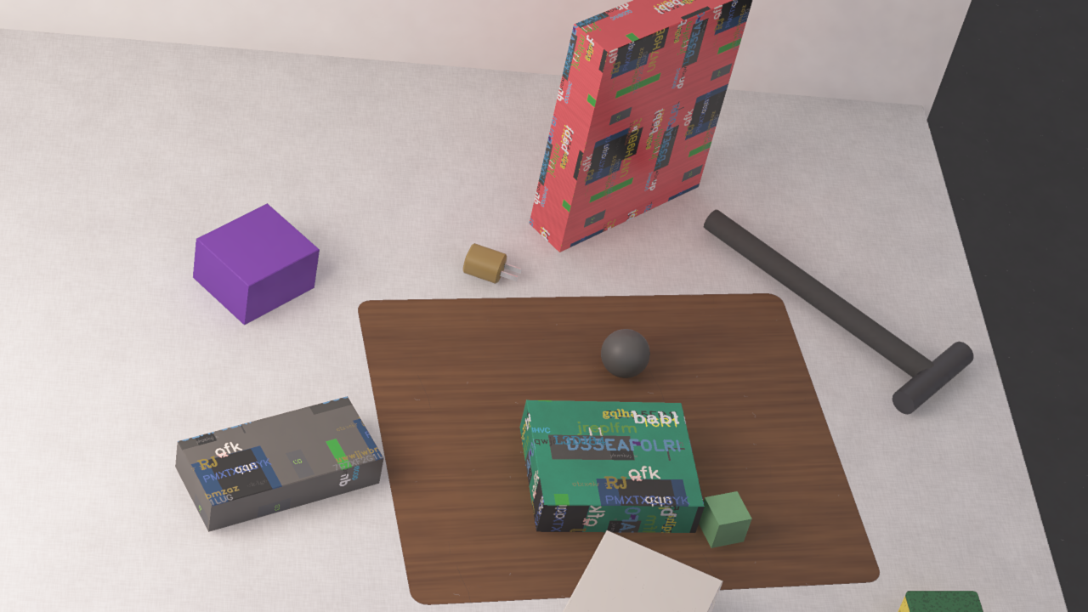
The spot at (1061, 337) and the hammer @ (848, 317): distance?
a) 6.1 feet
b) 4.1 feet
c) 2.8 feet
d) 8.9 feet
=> b
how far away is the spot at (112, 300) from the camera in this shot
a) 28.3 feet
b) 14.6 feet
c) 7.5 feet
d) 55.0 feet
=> c
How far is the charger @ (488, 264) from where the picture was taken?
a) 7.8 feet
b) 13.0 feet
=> a
